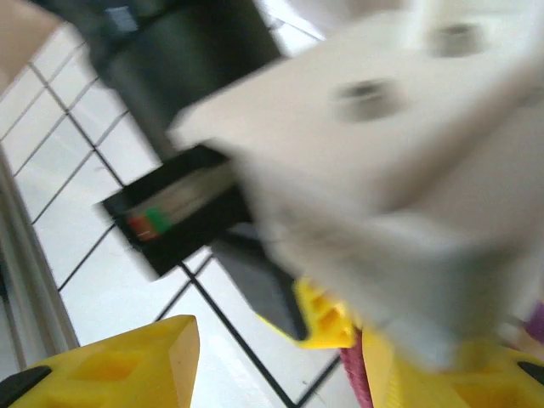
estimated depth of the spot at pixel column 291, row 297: 10.4 centimeters
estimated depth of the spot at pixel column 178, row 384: 7.7 centimeters
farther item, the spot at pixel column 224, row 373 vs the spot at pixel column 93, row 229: The spot at pixel column 93, row 229
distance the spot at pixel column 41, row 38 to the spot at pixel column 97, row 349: 63.0 centimeters
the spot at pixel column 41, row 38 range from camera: 52.2 centimeters
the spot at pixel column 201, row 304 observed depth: 20.9 centimeters
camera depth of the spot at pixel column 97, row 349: 7.1 centimeters
